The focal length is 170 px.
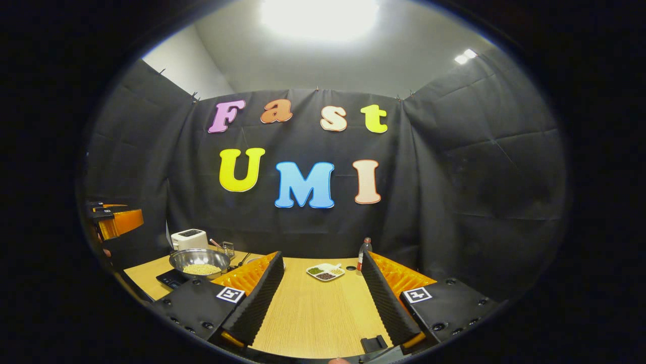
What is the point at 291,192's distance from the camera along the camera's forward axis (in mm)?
945

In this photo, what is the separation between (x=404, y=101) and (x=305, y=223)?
1275mm

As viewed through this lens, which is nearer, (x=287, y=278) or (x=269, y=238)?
(x=287, y=278)

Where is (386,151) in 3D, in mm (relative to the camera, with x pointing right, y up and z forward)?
(416, 259, 995)

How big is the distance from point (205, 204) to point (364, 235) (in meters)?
1.084

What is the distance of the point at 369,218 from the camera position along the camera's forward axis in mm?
940

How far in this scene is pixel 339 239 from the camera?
3.019 feet

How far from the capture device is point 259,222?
91.6 cm

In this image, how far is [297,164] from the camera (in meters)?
0.963

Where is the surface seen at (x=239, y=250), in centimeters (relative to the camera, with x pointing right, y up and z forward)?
(-55.4, -48.3, 89.2)

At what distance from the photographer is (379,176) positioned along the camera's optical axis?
97.1 centimetres

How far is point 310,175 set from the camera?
3.137ft

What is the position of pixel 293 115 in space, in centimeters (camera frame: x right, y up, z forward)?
(-20.6, 55.3, 100.9)

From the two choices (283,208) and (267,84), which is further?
(267,84)

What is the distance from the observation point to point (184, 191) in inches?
34.65

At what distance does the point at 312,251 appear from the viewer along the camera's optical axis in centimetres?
90.6

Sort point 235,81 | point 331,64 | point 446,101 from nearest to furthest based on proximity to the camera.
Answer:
point 446,101
point 331,64
point 235,81

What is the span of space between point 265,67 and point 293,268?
269.1 centimetres

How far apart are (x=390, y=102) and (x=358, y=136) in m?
0.494

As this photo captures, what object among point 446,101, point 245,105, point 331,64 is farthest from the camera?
point 331,64

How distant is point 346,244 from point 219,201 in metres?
0.881

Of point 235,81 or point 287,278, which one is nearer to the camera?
point 287,278

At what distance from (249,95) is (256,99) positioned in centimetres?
10.3
